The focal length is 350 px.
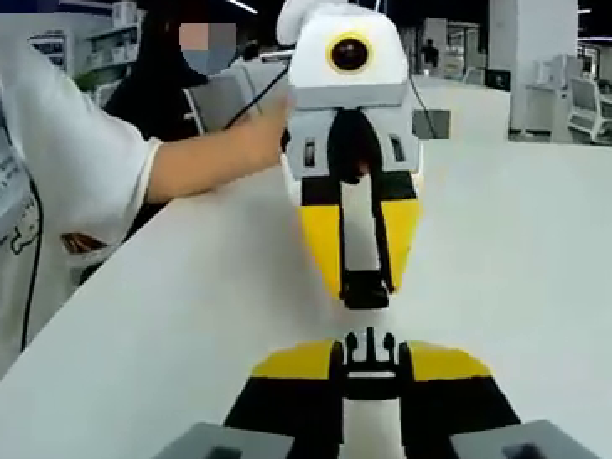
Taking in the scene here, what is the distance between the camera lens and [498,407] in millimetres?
69

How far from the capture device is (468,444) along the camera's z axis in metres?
0.06

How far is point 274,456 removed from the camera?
0.202ft

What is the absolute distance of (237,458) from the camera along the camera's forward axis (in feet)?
0.21

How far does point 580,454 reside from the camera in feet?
0.14

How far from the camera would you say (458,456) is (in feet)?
0.18

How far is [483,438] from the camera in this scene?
5.7 centimetres

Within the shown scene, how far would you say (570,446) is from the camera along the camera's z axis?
0.148ft
